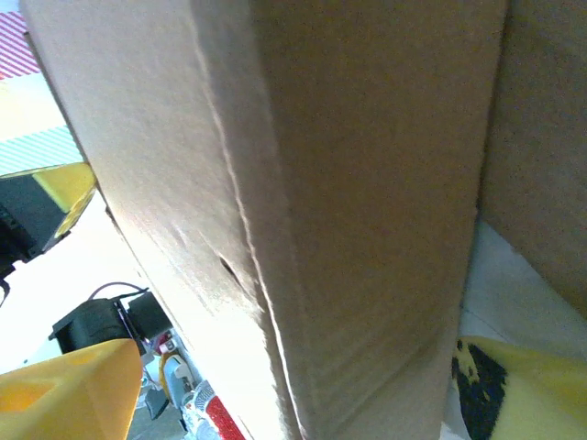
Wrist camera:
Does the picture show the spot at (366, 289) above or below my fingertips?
Above.

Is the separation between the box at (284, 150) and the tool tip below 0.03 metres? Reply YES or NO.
NO.

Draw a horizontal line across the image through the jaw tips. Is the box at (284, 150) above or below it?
Above.

